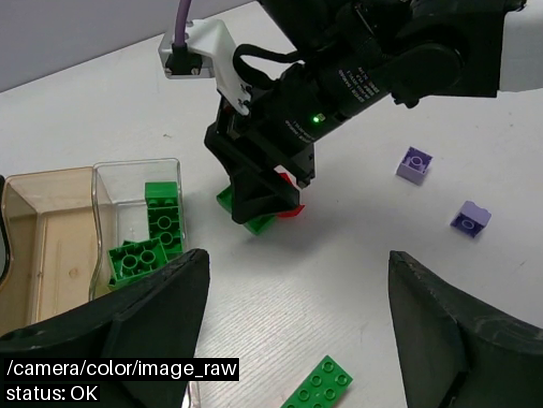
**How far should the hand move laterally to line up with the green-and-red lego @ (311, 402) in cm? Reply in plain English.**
Close to 0.5 cm right.

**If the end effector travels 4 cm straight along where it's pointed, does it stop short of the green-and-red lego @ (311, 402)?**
no

